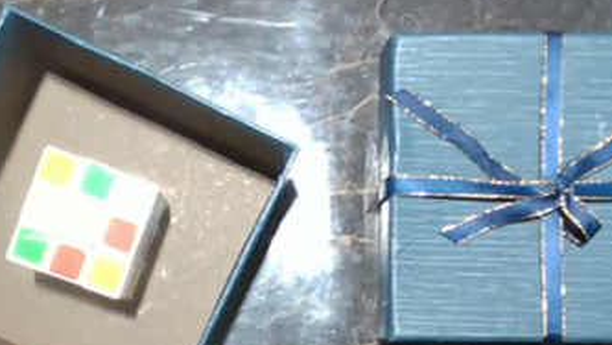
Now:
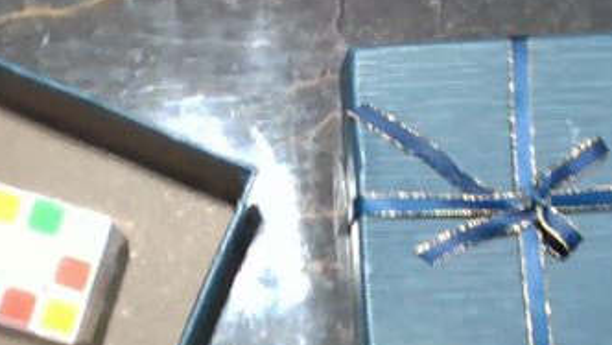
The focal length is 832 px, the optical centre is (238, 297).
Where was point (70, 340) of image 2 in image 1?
[115, 296]
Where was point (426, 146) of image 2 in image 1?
[459, 133]
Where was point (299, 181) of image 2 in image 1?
[334, 159]
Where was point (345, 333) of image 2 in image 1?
[369, 303]
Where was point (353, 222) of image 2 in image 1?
[383, 201]
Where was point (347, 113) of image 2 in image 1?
[385, 97]
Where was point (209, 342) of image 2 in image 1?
[241, 305]
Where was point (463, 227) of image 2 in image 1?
[489, 211]
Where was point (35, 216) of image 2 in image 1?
[88, 181]
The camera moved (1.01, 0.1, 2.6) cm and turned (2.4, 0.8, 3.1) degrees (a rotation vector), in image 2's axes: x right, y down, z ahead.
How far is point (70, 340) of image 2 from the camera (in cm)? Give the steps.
In image 1: (115, 296)
Lens distortion: small
With the camera's turn undone = (115, 296) rotated by (-2.4, -0.8, -3.1) degrees = (104, 338)
Disparity in x = 104 - 70 = 34 px
Pixels from centre = 104 - 238 = -134 px
Depth = (focal length * move right - pixels from centre * move ahead) / disparity = (832 * 1.01 - (-134) * 2.6) / 34 = (840.32 - (-348.4)) / 34 = 1188.72 / 34 = 35.0 cm
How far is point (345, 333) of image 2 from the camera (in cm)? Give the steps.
In image 1: (369, 303)
Lens distortion: small
With the camera's turn undone = (369, 303) rotated by (-2.4, -0.8, -3.1) degrees = (358, 331)
Disparity in x = 358 - 345 = 13 px
Pixels from centre = 358 - 238 = 120 px
Depth = (focal length * move right - pixels from centre * move ahead) / disparity = (832 * 1.01 - 120 * 2.6) / 13 = (840.32 - 312) / 13 = 528.32 / 13 = 40.6 cm
